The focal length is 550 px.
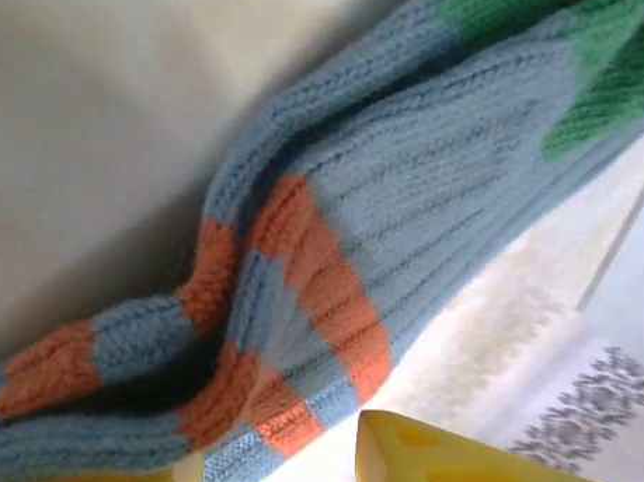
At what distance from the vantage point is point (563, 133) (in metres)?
0.101

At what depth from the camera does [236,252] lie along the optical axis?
0.063 meters

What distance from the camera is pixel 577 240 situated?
0.841 ft

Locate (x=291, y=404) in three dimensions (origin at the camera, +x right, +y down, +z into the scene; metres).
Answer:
(-0.005, 0.028, 0.094)

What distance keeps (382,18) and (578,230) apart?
206 mm

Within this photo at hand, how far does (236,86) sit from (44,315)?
0.106ft

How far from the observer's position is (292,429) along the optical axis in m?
0.101

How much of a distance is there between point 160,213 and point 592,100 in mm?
78

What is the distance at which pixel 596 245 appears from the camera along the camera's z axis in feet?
1.006

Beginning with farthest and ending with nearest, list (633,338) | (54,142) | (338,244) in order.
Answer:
(633,338) → (338,244) → (54,142)

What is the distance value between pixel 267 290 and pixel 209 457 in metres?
0.043

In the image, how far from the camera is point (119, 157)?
2.02 inches

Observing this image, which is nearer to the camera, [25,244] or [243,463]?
[25,244]

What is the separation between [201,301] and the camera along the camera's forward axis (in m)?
0.062

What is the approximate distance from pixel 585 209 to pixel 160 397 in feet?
0.662

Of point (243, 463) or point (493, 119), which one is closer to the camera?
point (493, 119)

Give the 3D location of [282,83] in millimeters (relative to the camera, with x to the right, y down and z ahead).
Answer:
(-4, -17, 61)

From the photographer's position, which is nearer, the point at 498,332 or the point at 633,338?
the point at 498,332

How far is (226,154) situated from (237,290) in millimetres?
16

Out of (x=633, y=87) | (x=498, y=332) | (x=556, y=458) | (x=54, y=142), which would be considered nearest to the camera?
(x=54, y=142)

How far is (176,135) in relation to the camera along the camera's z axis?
5.4cm

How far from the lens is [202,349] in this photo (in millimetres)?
65

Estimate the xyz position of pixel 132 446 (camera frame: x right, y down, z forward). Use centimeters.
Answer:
(-2.1, 2.3, 6.0)
